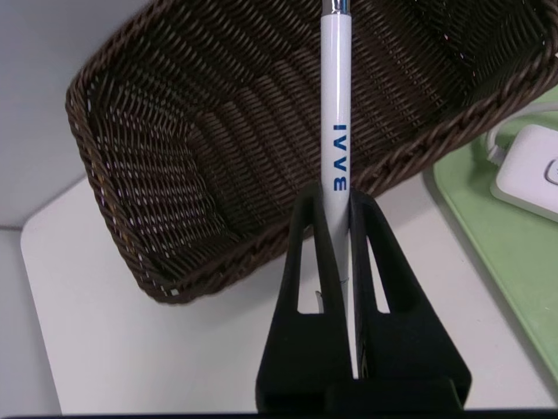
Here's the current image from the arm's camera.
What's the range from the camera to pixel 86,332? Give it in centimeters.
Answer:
Roughly 40.0 cm
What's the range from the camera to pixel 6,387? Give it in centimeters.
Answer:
Roughly 38.0 cm
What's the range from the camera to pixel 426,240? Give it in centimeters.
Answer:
Roughly 27.8 cm
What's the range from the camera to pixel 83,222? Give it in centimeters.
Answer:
Roughly 42.5 cm
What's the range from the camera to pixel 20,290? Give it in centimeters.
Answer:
Roughly 43.5 cm
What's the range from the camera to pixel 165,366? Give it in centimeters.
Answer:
Roughly 35.5 cm
